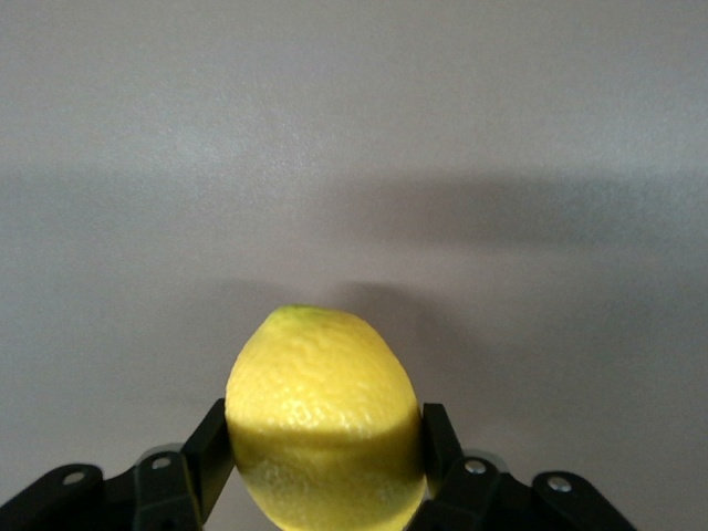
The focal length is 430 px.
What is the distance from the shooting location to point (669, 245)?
0.190 metres

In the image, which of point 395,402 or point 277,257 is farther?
point 277,257

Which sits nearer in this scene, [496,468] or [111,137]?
[496,468]

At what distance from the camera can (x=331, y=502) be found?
4.89 inches

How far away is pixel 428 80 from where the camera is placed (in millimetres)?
183

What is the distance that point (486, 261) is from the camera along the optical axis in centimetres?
19.7

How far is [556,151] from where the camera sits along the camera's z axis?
18.5 cm

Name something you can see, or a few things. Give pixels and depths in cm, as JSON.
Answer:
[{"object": "lemon", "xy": [324, 415], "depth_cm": 12.5}]

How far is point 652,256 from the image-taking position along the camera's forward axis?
19.2 centimetres

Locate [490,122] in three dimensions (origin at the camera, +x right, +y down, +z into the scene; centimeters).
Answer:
(5.8, -6.4, 18.5)

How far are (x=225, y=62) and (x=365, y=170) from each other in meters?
0.078

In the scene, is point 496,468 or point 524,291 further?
point 524,291

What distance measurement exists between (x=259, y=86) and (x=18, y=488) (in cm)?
25.6

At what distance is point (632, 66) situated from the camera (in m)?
0.177

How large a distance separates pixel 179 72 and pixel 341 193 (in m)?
0.089

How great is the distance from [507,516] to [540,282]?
119 mm

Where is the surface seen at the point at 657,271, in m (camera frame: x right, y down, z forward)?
(0.136, 0.001, 0.193)

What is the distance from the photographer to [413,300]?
0.203 meters
